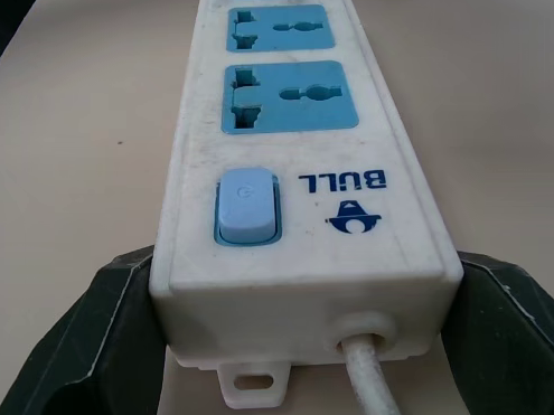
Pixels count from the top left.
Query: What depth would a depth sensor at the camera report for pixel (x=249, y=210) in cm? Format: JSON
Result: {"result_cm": 8.2}
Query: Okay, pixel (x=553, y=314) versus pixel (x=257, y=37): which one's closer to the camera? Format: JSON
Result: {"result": "pixel (x=553, y=314)"}
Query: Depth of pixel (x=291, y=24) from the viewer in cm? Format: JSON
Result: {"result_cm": 14.2}
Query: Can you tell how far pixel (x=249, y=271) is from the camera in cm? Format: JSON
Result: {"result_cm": 7.6}
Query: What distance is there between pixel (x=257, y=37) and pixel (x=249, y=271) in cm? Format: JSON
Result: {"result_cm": 8.8}
